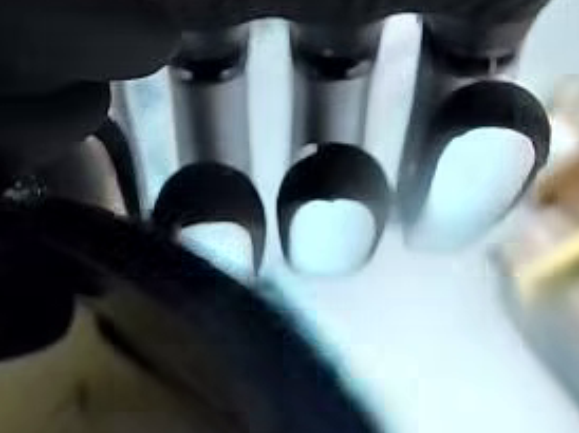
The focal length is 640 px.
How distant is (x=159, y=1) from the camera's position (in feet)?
0.214

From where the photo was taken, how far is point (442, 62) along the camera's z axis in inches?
4.21

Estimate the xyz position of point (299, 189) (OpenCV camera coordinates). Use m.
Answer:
(0.002, -0.005, 0.126)

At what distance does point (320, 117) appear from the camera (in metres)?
0.126

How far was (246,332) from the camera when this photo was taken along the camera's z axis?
0.250 ft

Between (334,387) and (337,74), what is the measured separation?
0.202 feet

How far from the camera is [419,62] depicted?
0.111m

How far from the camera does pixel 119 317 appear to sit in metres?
0.080

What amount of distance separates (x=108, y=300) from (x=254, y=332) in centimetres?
2.0

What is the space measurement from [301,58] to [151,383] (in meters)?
0.065

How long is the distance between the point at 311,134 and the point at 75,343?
0.218ft

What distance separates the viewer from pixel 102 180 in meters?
0.112

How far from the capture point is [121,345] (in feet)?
0.263

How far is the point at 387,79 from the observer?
0.410ft

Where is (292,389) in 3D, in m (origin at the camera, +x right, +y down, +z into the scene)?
(0.001, 0.020, 0.073)

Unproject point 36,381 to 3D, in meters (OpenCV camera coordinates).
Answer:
(-0.035, 0.023, 0.085)

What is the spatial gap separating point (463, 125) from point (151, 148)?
0.261 ft

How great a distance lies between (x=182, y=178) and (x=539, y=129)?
0.063m

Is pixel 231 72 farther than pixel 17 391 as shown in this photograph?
Yes
